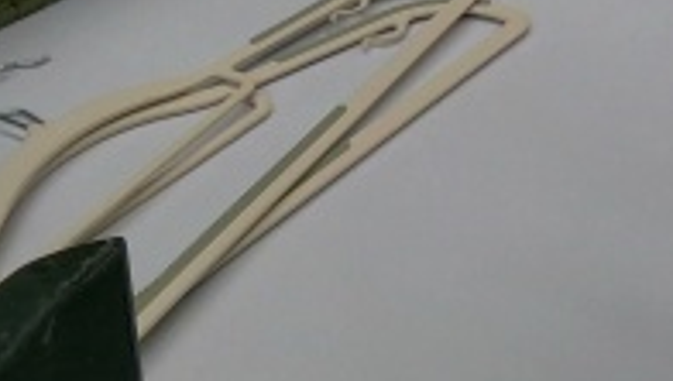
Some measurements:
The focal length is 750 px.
Pixel <135, 252> has a depth from the camera of 29.8 centimetres.
Along the depth axis, pixel <25, 221> lies beyond pixel <97, 266> by 23.7 centimetres.
The distance of pixel <135, 252> from pixel <97, 266> is about 22.2 centimetres.
Looking at pixel <211, 15> and pixel <633, 84>, the camera sits closer to pixel <633, 84>.
